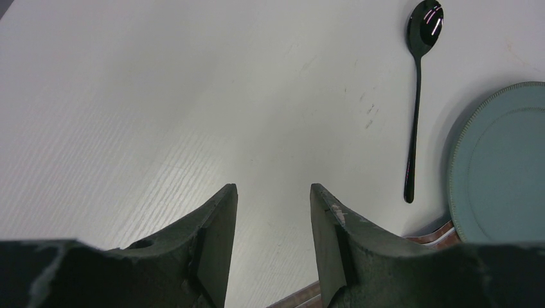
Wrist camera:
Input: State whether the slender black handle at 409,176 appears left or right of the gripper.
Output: Right, that's it.
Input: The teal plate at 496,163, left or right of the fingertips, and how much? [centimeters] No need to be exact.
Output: 25 cm to the right, roughly.
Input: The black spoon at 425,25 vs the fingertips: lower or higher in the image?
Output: In the image, the black spoon at 425,25 appears higher than the fingertips.
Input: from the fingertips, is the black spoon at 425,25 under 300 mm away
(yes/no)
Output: Yes.
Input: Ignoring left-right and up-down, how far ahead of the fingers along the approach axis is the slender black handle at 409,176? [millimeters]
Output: Still 86 mm.
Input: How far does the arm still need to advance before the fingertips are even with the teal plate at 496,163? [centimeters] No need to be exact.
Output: The teal plate at 496,163 is 10 cm ahead.
